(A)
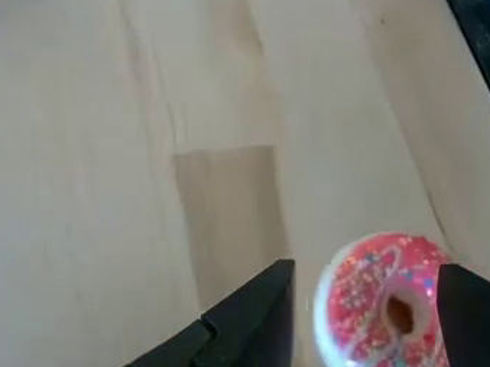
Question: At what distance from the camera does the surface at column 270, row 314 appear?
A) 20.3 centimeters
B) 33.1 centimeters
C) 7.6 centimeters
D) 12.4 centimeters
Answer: C)

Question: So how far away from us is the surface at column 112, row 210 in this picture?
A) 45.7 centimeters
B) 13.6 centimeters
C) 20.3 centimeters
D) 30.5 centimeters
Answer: B)

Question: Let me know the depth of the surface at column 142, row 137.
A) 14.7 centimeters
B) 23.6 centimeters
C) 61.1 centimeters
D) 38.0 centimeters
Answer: A)

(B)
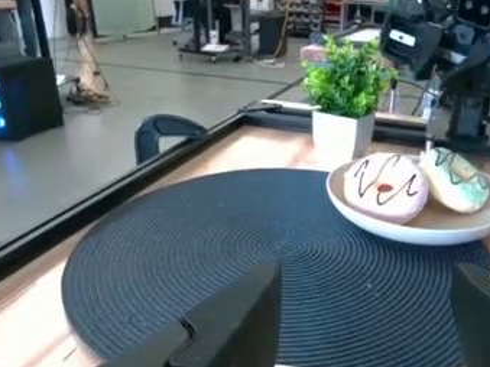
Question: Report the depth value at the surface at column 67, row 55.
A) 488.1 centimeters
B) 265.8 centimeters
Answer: A)

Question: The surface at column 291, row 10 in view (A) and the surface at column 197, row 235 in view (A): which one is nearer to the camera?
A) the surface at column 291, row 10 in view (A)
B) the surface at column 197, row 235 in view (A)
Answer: B)

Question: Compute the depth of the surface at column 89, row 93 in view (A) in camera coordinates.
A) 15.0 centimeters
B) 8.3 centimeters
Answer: A)

